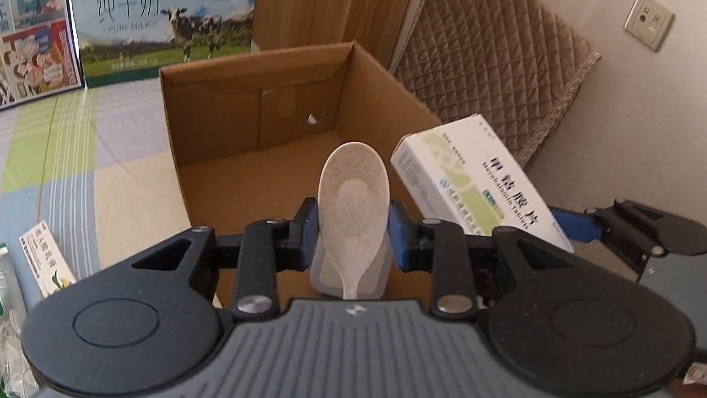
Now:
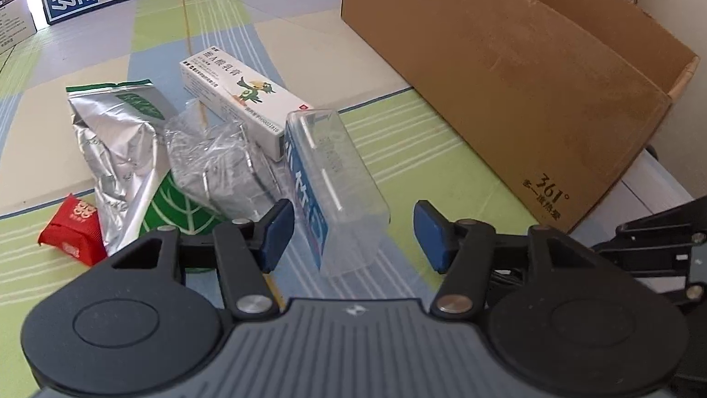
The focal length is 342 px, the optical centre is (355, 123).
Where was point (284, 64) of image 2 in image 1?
[104, 238]
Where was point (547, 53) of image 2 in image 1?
hidden
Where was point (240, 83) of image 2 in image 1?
[54, 278]
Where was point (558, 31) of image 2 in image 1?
hidden
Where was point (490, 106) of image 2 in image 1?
hidden
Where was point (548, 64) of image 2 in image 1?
hidden
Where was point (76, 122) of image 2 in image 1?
out of view
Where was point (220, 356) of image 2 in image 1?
on the gripper
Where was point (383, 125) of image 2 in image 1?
hidden
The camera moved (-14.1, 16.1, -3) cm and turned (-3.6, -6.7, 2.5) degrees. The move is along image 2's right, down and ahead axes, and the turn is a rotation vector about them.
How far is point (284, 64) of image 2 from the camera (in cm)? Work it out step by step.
In image 1: (104, 238)
Lens distortion: too large to triangulate
Depth by eye ≈ 31.7 cm
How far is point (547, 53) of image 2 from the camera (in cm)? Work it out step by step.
In image 1: hidden, so can't triangulate
Depth by eye ≈ 17.4 cm
